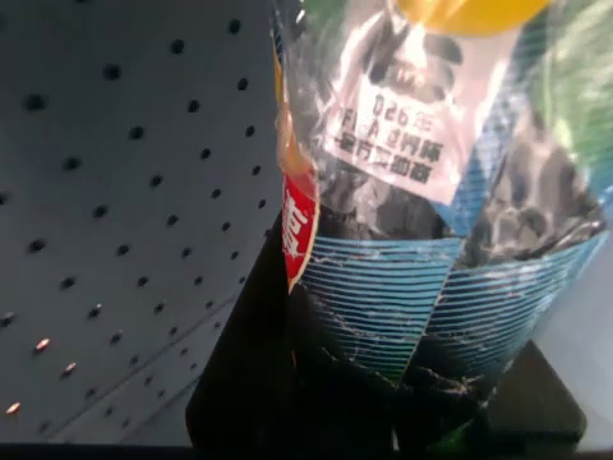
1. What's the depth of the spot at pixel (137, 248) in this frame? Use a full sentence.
Seen from the camera, the spot at pixel (137, 248) lies at a depth of 7.3 in.
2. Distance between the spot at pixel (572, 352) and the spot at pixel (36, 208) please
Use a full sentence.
The straight-line distance between the spot at pixel (572, 352) and the spot at pixel (36, 208) is 13.5 in.
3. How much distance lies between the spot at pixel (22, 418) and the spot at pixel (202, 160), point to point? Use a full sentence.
distance from the spot at pixel (22, 418) to the spot at pixel (202, 160) is roughly 5.6 in
